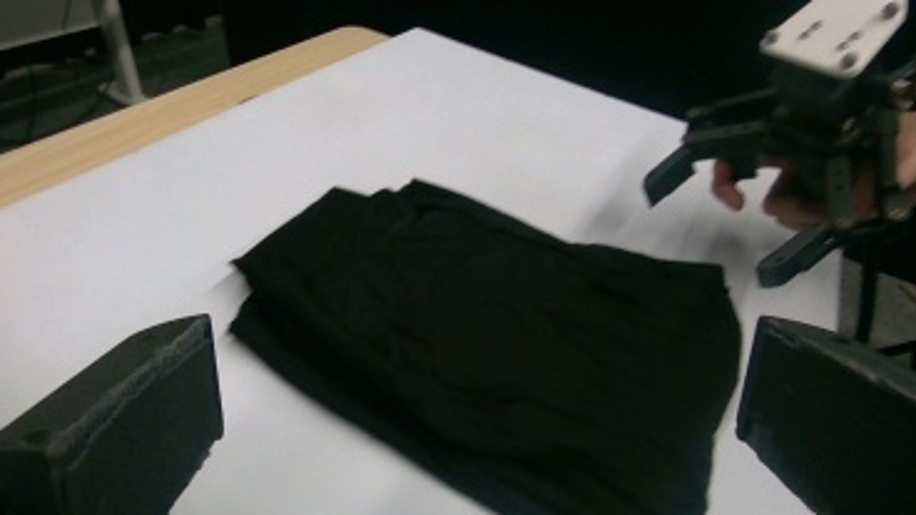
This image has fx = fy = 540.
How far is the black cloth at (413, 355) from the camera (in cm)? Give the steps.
Actual size ≈ 26.5 cm
Edge pixels: (243, 307), (709, 440)
Size in the image = √((709 - 243)² + (440 - 307)²) = 485 px
Distance from the camera = focal length · actual size / size in the image = 540 · 26.5 / 485 = 29.5 cm
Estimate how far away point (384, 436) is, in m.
0.269
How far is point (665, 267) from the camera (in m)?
0.372
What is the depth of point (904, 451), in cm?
6.4
